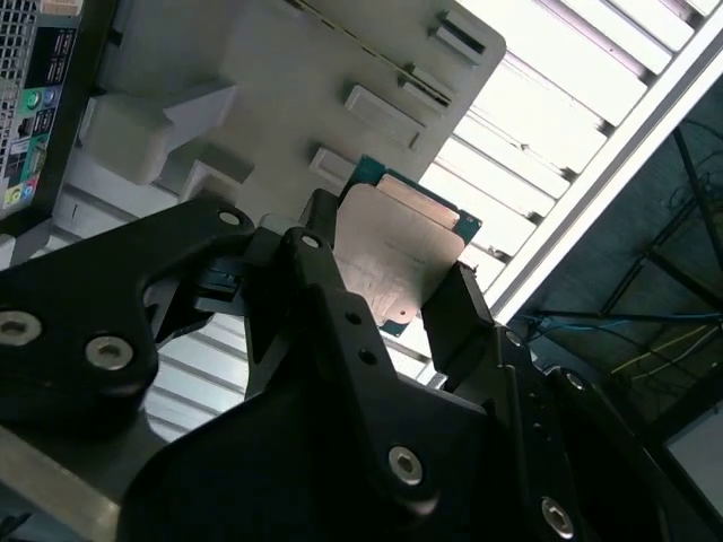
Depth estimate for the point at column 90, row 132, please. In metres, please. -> 0.18 metres
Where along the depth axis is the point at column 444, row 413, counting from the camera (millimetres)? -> 83 millimetres
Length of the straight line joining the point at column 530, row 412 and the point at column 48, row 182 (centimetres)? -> 35 centimetres
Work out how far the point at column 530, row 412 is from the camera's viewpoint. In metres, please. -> 0.09 metres
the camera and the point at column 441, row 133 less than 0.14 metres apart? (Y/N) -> N
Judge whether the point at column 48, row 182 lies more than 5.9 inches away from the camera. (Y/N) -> Y
